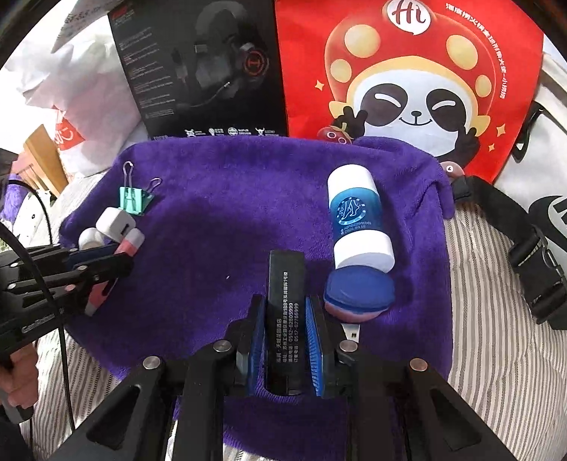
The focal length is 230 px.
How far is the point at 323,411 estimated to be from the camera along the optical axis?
0.311 feet

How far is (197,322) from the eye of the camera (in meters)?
0.134

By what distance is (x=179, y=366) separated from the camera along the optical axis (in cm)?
6.6

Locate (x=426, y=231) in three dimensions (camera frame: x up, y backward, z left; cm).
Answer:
(0.0, -13.3, -9.5)

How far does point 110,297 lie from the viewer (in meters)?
0.149

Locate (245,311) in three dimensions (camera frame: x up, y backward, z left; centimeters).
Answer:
(-5.0, -13.6, 2.4)

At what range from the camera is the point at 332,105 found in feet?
0.565

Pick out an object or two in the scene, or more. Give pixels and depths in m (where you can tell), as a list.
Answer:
- blue-and-white tube [356, 220]: 0.128 m
- small USB plug [352, 331]
- striped bed cover [506, 326]
- black flat box [286, 288]: 0.119 m

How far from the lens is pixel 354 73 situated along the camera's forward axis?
5.72 inches

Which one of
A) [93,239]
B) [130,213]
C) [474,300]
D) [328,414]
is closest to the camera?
[328,414]

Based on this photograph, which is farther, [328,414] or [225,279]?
[225,279]

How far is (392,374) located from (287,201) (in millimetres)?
149

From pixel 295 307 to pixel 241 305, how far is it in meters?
0.043

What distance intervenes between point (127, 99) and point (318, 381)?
0.367 m

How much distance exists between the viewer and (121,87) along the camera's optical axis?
0.685 feet

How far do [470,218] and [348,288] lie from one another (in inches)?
6.52

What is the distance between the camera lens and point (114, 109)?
0.223 m

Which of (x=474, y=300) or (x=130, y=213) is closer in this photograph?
(x=474, y=300)
